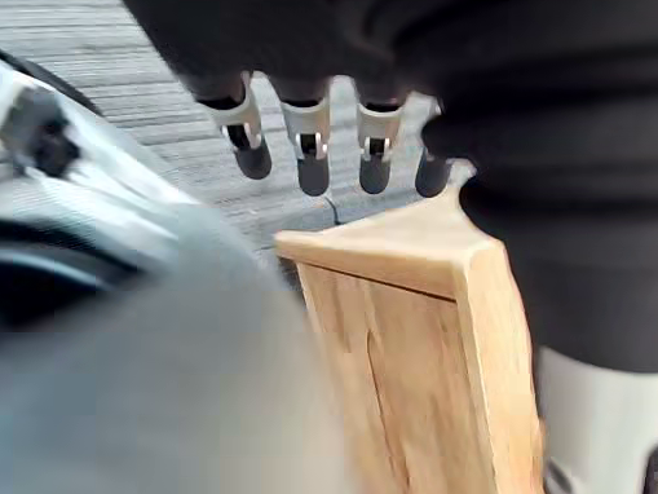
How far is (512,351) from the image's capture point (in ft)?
0.933

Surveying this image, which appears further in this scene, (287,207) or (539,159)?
(287,207)

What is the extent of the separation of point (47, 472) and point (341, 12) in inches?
6.82

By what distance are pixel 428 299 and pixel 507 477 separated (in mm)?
157

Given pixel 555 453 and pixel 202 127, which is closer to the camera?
pixel 555 453

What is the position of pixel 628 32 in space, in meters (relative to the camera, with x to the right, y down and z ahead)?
(0.033, -0.024, 0.041)

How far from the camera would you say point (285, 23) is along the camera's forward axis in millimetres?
73

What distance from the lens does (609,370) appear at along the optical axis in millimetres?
59

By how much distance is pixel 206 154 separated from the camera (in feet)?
1.933

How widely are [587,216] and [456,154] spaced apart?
0.076 feet

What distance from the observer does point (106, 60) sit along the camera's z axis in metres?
0.521

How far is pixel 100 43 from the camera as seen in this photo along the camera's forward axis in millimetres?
515

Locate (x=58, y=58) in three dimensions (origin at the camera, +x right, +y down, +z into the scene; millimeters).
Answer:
(-328, -230, 499)

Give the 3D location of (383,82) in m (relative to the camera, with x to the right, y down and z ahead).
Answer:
(0.013, -0.039, 0.092)

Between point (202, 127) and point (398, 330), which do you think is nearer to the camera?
point (398, 330)

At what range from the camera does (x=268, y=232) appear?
2.139 ft

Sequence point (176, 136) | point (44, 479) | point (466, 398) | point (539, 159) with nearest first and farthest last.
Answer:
point (539, 159) < point (44, 479) < point (466, 398) < point (176, 136)

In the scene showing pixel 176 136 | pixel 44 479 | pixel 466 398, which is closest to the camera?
pixel 44 479

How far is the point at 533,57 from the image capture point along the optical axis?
0.047 meters

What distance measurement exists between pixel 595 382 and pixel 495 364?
24.4cm

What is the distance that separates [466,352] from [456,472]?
141 millimetres

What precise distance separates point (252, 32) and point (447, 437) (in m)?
0.361

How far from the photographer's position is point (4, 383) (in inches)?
6.43
